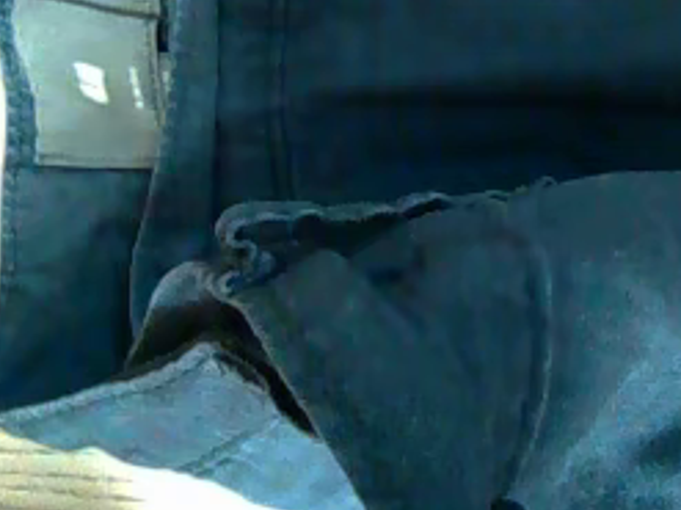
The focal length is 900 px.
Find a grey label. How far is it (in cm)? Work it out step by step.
Position in the image: (84, 26)
Opposite edges: (28, 75), (161, 75)
Size in pixels = 161 - 28 = 133 px
True size ~ 2.9 cm
Distance from the camera = focal length * true size / size in pixels = 900 * 2.9 / 133 = 19.6 cm
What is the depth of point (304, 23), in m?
0.200
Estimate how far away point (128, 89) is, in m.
0.200
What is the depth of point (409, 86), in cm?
20.6
